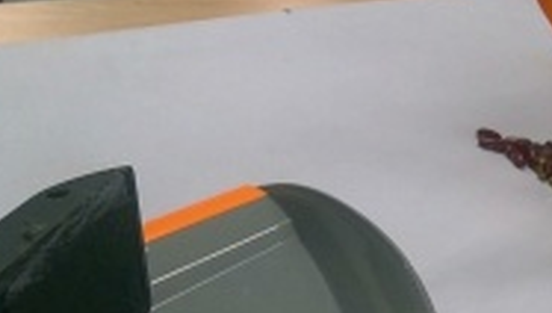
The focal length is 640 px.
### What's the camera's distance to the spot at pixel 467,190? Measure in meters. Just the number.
0.321

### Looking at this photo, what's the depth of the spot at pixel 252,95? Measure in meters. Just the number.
0.379

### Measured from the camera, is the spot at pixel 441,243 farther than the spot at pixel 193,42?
No

